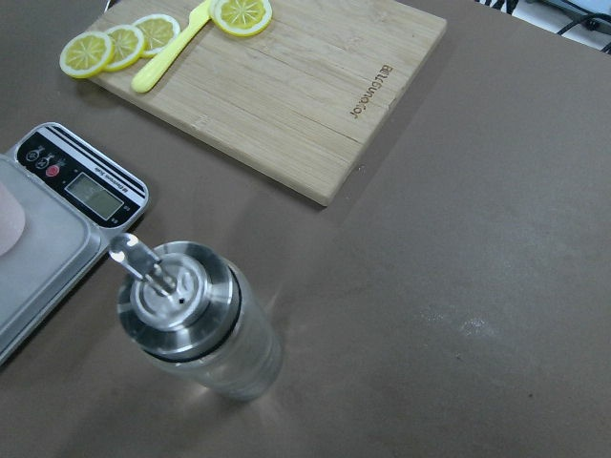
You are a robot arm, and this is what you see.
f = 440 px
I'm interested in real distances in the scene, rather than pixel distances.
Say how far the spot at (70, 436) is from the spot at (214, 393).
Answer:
I'd say 0.109 metres.
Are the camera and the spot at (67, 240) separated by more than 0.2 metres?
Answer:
yes
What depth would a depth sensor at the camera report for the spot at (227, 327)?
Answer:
Its depth is about 0.195 metres.
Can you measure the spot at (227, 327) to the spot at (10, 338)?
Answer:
About 0.232 metres.
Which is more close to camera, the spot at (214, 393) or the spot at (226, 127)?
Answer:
I'd say the spot at (214, 393).
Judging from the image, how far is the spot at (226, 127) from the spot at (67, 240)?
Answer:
~0.166 metres
